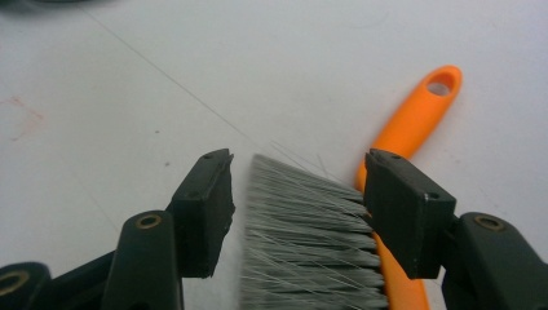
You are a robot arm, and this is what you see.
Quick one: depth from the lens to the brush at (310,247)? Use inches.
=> 5.7in.
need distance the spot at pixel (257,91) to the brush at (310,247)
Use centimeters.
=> 11.6cm.
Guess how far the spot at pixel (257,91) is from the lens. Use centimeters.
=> 20.5cm.
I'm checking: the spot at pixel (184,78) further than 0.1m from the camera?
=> Yes.
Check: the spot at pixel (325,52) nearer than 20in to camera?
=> Yes.
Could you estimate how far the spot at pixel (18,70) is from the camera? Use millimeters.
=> 231mm.
